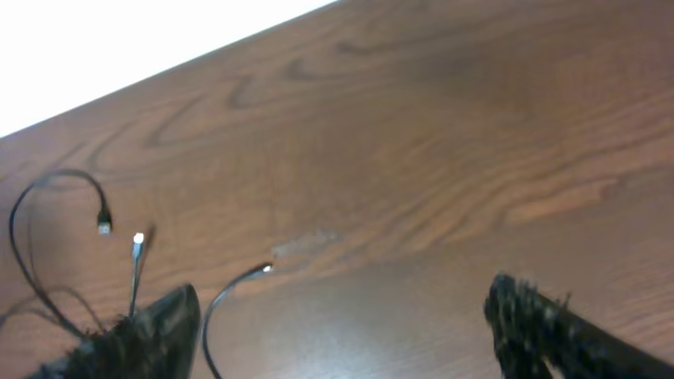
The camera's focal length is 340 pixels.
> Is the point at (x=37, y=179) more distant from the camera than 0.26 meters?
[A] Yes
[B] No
[A] Yes
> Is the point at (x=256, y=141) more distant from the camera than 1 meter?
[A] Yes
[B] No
[B] No
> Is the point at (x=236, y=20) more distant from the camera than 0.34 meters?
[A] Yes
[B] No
[A] Yes
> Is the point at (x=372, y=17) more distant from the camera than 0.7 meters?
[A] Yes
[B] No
[B] No
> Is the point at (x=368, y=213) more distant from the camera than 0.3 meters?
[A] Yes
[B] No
[A] Yes
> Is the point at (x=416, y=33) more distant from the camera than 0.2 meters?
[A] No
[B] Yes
[B] Yes
